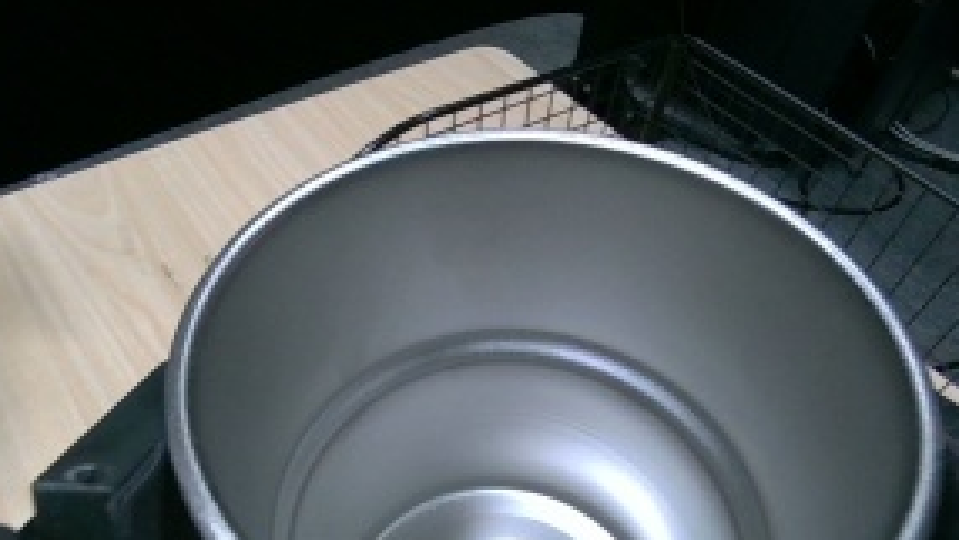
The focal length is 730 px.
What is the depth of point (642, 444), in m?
0.115
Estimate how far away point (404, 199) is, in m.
0.091
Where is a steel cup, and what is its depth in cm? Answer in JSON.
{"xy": [544, 481], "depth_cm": 13.0}
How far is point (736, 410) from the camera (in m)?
0.097
